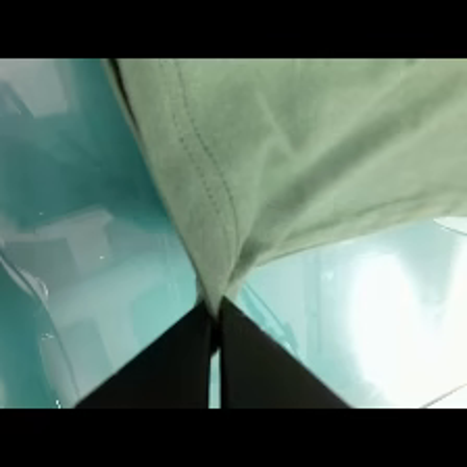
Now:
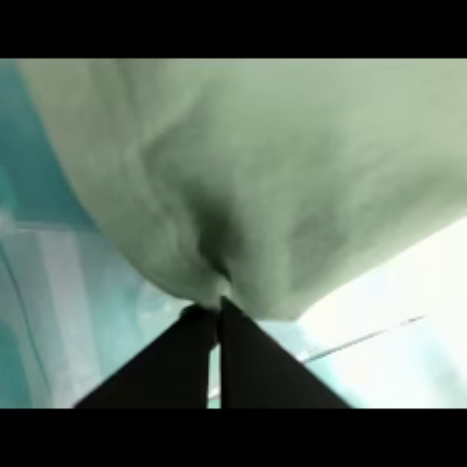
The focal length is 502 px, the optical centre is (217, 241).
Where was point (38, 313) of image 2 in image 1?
out of view
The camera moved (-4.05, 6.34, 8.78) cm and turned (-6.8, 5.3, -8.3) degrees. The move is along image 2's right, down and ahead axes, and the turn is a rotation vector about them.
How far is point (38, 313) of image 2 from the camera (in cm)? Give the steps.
Match in image 1: out of view, so can't triangulate
Estimated depth ≈ 19.8 cm
